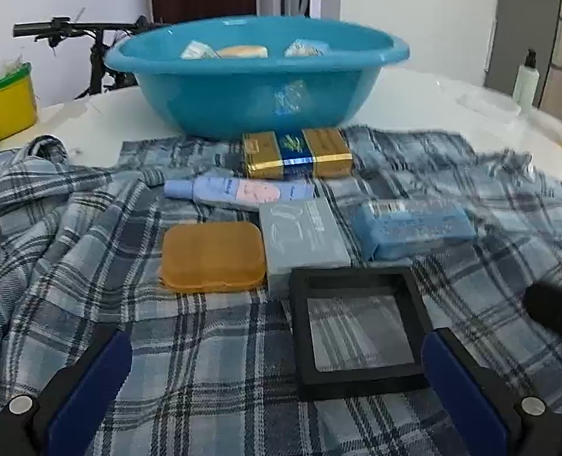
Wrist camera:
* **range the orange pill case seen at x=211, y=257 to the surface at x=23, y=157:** 23.4 centimetres.
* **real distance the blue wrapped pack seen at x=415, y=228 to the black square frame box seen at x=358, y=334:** 8.0 centimetres.
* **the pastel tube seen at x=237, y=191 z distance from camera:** 26.0 centimetres.
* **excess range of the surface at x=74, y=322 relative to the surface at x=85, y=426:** 10.0 centimetres.
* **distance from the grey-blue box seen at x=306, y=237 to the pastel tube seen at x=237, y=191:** 7.7 centimetres.
